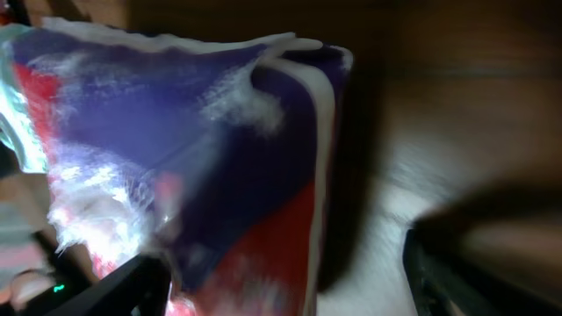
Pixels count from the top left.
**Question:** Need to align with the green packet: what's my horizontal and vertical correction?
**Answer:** 162 millimeters to the left and 10 millimeters up, roughly.

